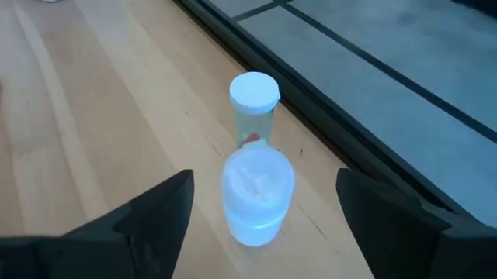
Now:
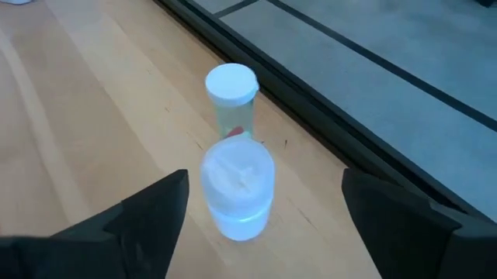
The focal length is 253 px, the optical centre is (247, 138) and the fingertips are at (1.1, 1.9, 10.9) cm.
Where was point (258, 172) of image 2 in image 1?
[276, 181]
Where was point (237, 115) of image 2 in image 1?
[256, 123]
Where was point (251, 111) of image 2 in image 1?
[271, 120]
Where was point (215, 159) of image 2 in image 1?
[235, 166]
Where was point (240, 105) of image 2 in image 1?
[261, 113]
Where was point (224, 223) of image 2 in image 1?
[239, 228]
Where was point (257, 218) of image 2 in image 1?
[271, 225]
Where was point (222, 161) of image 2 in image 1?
[242, 168]
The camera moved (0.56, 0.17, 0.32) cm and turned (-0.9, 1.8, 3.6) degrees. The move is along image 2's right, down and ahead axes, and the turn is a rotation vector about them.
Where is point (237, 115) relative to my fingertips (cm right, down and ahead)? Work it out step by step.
In image 1: (256, 123)
Lens distortion: small
With the camera's turn undone = (256, 123) rotated by (0.9, -1.8, -3.6) degrees = (247, 119)
Shift in x = 247 - 237 = 10 px
Pixels from centre = 247 - 247 = 0 px
Depth = (focal length × move right - pixels from centre × move ahead) / shift = (253 × 0.56 - 0 × 0.32) / 10 = (141.68 - 0) / 10 = 141.68 / 10 = 14.2 cm
Right of the camera = (x - centre x) × depth / focal length = (237 - 247) × 14.2 / 253 = -0.6 cm
Down from the camera = (y - centre y) × depth / focal length = (115 - 138) × 14.2 / 253 = -1.3 cm
Offset = (right, down, depth) - fingertips = (-0.6, -1.3, 14.2) - (1.1, 1.9, 10.9) = (-1.7, -3.2, 3.3) cm
If I closed now, would that point be between the fingertips? no
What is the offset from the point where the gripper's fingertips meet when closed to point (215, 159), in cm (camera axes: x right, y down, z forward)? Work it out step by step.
In image 1: (235, 166)
Lens distortion: small
With the camera's turn undone = (235, 166) rotated by (0.9, -1.8, -3.6) degrees = (229, 163)
Shift in x = 229 - 215 = 14 px
Pixels from centre = 229 - 247 = -18 px
Depth = (focal length × move right - pixels from centre × move ahead) / shift = (253 × 0.56 - (-18) × 0.32) / 14 = (141.68 - (-5.76)) / 14 = 147.44 / 14 = 10.5 cm
Right of the camera = (x - centre x) × depth / focal length = (215 - 247) × 10.5 / 253 = -1.3 cm
Down from the camera = (y - centre y) × depth / focal length = (159 - 138) × 10.5 / 253 = 0.9 cm
Offset = (right, down, depth) - fingertips = (-1.3, 0.9, 10.5) - (1.1, 1.9, 10.9) = (-2.4, -1.0, -0.4) cm
If I closed now, would that point be between the fingertips? maybe
